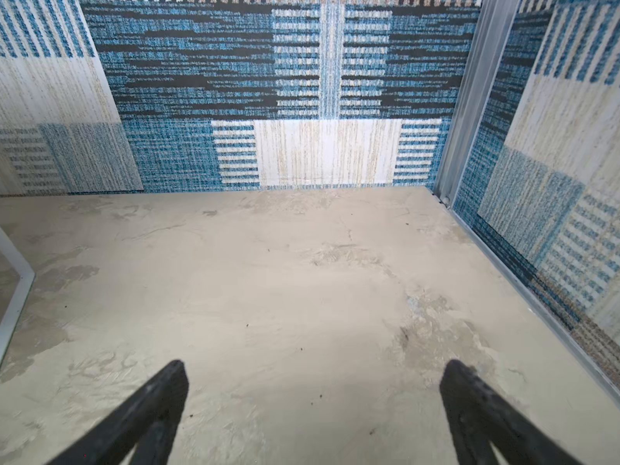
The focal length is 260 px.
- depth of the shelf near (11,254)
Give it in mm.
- About 280mm from the camera.
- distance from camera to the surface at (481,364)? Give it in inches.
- Looks like 8.7in.
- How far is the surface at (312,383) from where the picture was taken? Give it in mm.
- 209mm, roughly.
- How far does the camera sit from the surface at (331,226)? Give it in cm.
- About 37.8cm.
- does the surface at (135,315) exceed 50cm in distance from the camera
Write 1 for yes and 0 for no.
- 0
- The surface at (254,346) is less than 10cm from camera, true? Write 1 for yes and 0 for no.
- 0
